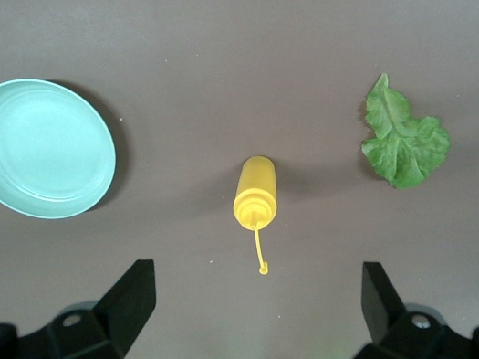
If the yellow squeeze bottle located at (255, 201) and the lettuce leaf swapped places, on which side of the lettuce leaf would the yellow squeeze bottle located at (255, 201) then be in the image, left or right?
Right

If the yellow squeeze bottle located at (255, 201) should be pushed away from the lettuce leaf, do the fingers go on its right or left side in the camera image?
Right

